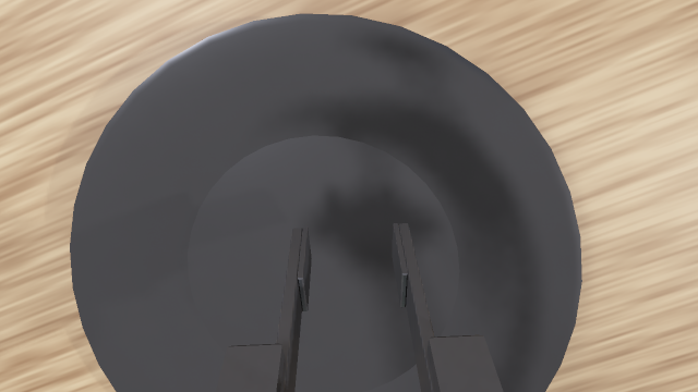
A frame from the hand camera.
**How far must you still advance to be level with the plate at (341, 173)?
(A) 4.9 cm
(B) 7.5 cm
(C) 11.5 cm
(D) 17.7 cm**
A

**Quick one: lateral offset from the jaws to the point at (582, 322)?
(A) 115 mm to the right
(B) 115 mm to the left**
A

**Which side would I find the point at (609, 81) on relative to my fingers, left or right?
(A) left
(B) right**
B

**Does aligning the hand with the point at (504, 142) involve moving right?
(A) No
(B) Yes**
B

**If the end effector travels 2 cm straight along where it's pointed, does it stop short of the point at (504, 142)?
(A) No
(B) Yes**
B

